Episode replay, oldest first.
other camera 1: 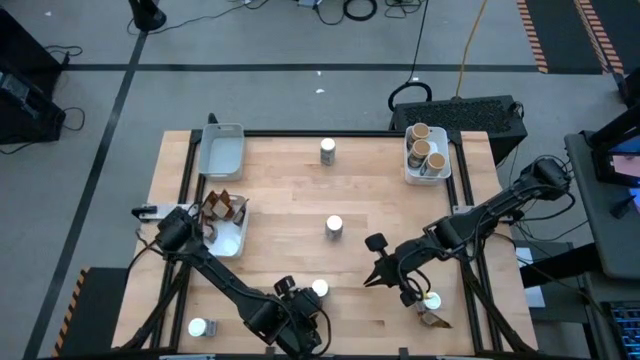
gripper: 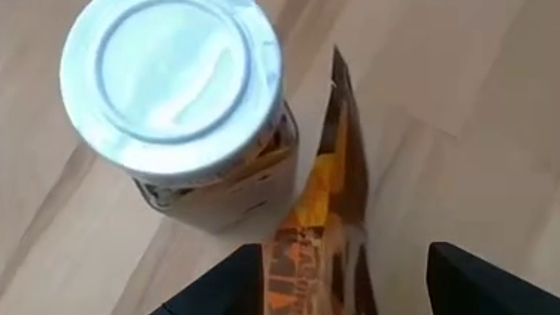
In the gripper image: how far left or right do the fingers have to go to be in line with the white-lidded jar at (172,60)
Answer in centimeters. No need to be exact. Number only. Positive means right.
-3

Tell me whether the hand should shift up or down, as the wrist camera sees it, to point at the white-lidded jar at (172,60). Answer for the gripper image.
up

